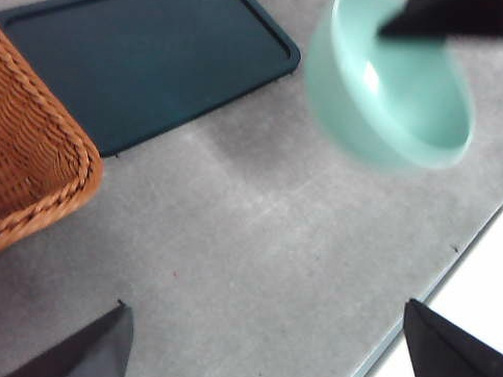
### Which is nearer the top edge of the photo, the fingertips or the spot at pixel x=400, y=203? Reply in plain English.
The spot at pixel x=400, y=203 is nearer the top of the photo than the fingertips.

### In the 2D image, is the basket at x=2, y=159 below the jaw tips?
Nope.

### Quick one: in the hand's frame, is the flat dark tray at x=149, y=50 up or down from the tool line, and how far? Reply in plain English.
The up/down offset of the flat dark tray at x=149, y=50 from the tool axis, in the gripper's frame, is 1.9 in up.

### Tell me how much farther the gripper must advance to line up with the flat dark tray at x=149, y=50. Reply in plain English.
Only counting the approach direction, the flat dark tray at x=149, y=50 is forward of the fingertip plane by 14.5 in.

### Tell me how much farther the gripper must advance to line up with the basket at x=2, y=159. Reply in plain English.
Only counting the approach direction, the basket at x=2, y=159 is forward of the fingertip plane by 9.0 in.

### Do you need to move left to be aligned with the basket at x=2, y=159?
Yep

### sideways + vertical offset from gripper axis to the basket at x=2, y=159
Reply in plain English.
To center the basket at x=2, y=159 on the tool axis, the gripper moves 7.7 in left and 0.8 in down.

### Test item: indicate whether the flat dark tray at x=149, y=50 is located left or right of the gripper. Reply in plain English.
Relative to the end effector, the flat dark tray at x=149, y=50 falls on the left.

